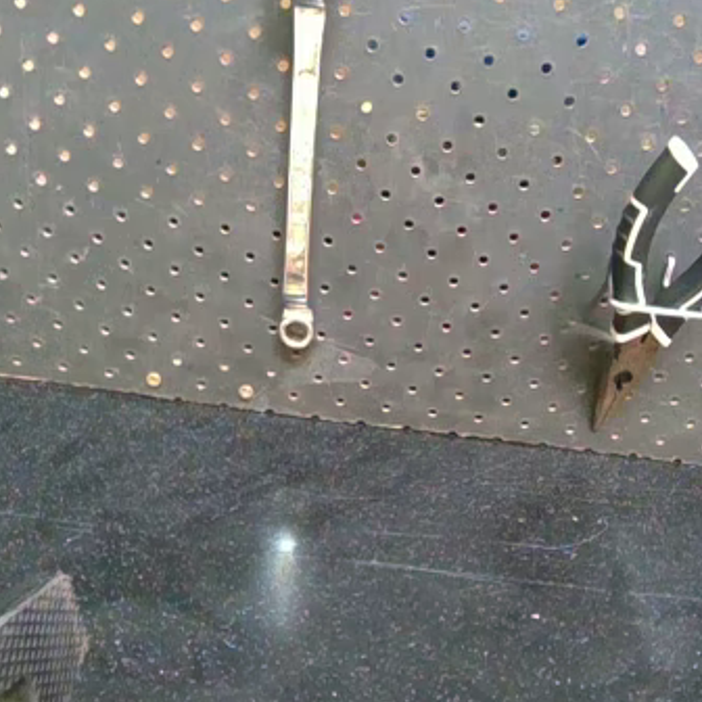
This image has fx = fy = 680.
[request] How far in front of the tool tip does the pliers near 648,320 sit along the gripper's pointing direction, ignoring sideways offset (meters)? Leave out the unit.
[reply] 0.227
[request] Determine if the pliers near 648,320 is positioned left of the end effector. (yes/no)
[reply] No
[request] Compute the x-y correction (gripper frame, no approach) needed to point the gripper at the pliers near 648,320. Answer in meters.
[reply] 0.106 right, then 0.050 down
